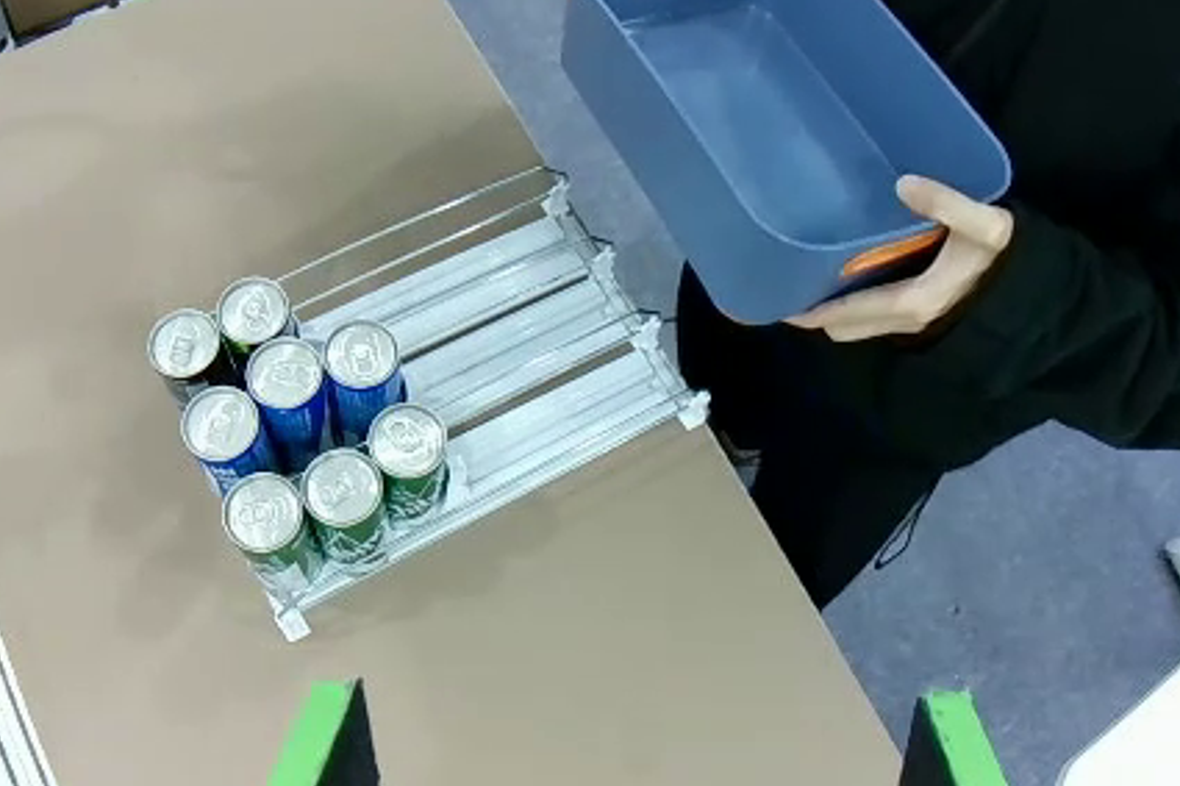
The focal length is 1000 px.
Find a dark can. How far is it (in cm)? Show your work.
Location: (365, 379)
Endpoints: (331, 386), (400, 376)
Span in pixels = √((400 - 331)² + (386 - 376)²) = 70 px
Real span ≈ 4.7 cm
Distance from the camera = focal length · real span / span in pixels = 1000 · 4.7 / 70 = 67.1 cm
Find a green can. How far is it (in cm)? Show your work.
Location: (340, 484)
Endpoints: (306, 506), (384, 506)
Span in pixels = 384 - 306 = 78 px
Real span ≈ 5.0 cm
Distance from the camera = focal length · real span / span in pixels = 1000 · 5.0 / 78 = 64.1 cm
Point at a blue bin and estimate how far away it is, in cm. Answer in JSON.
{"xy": [767, 101], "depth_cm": 67.6}
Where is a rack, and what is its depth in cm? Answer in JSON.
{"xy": [531, 354], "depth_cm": 82.3}
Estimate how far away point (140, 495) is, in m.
0.727
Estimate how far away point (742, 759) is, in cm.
73.8
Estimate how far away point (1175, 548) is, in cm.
188.8
